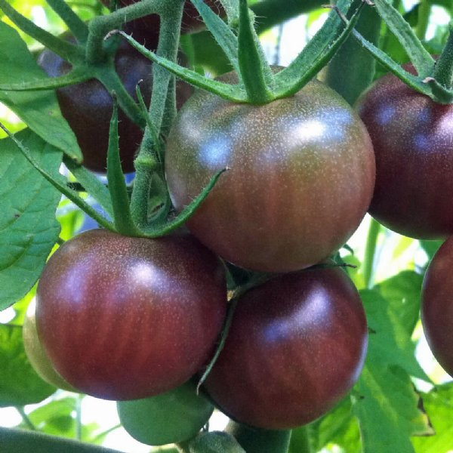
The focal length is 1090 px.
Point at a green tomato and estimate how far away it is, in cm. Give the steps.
Pixel: (166, 416)
Endpoints: (121, 423), (213, 408)
Span in the image = sqrt((213 - 121)^2 + (423 - 408)^2) = 93 px
Physical span ≈ 1.8 cm
Distance from the camera = focal length * physical span / span in the image = 1090 * 1.8 / 93 = 21.1 cm
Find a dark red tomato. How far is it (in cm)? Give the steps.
Pixel: (272, 175)
Endpoints: (165, 164), (372, 187)
Span in the image = sqrt((372 - 165)^2 + (187 - 164)^2) = 208 px
Physical span ≈ 3.1 cm
Distance from the camera = focal length * physical span / span in the image = 1090 * 3.1 / 208 = 16.2 cm
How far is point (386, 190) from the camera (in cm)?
18.7
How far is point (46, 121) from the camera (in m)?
0.196
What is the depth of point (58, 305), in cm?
17.4
